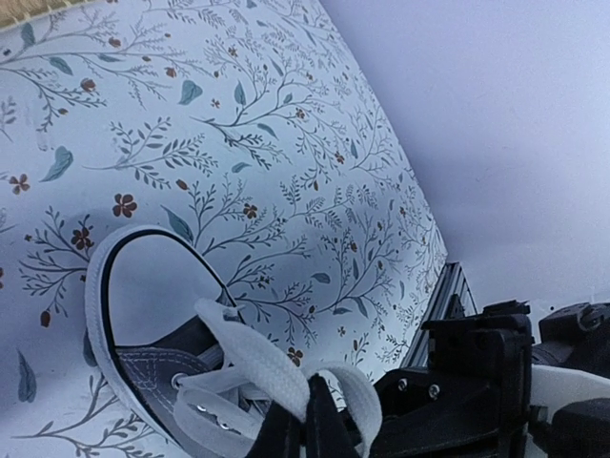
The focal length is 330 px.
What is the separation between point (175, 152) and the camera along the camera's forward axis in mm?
223

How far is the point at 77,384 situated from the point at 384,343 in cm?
30.6

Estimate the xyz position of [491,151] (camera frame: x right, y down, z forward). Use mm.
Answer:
(368, -143, 551)

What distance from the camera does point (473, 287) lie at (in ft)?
2.251

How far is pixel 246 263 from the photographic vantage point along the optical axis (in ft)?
0.790

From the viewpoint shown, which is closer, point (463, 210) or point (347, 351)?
point (347, 351)

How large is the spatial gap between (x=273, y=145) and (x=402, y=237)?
25.5 cm

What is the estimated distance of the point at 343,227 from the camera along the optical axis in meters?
0.353

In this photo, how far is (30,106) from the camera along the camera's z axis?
0.144m

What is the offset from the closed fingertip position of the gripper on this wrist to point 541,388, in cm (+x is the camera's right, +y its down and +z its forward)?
(10.2, 1.8, 0.7)

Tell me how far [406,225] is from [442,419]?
1.375 ft

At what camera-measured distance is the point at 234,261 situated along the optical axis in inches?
9.18

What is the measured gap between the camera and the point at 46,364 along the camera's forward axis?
118mm

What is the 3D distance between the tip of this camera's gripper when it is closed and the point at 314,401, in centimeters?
1.8

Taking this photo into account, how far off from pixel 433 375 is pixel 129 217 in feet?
0.616

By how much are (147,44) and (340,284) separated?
288mm

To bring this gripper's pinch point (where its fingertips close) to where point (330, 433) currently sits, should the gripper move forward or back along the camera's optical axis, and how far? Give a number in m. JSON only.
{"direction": "back", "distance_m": 0.031}

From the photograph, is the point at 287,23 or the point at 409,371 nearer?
the point at 409,371

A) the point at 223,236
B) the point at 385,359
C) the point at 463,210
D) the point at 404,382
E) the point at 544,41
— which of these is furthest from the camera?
the point at 463,210

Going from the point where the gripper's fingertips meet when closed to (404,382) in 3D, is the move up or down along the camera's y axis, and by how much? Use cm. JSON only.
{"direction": "down", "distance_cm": 2.0}

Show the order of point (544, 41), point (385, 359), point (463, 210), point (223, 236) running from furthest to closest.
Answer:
1. point (463, 210)
2. point (544, 41)
3. point (385, 359)
4. point (223, 236)

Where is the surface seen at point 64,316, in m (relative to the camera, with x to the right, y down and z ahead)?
(-0.125, 0.048, 0.135)

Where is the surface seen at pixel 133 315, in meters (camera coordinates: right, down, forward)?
(-0.082, 0.044, 0.139)

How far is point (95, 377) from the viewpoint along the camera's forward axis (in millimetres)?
136

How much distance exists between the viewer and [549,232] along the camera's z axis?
1.796 feet

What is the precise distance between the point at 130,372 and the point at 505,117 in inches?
26.16
